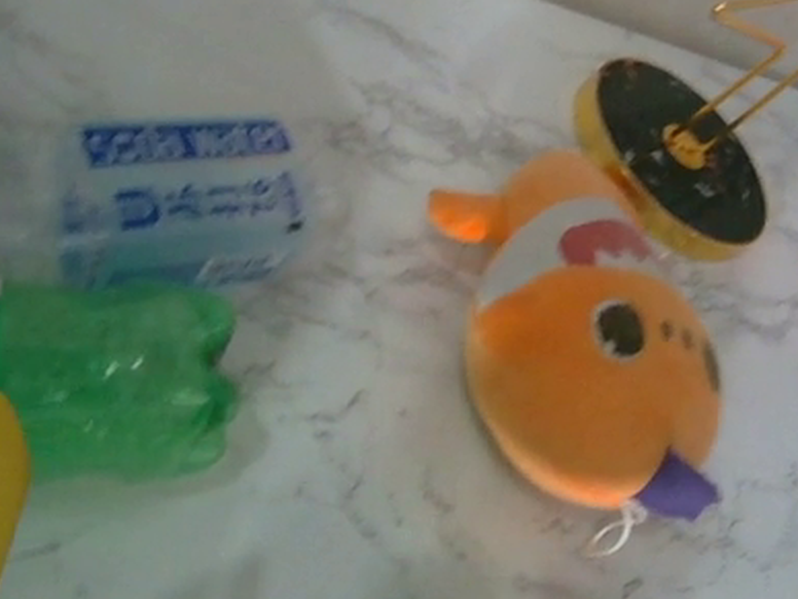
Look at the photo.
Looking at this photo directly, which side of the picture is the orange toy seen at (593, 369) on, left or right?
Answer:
right
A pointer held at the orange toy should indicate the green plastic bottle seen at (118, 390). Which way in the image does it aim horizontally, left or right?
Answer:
left
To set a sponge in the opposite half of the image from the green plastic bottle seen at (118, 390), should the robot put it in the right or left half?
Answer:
right
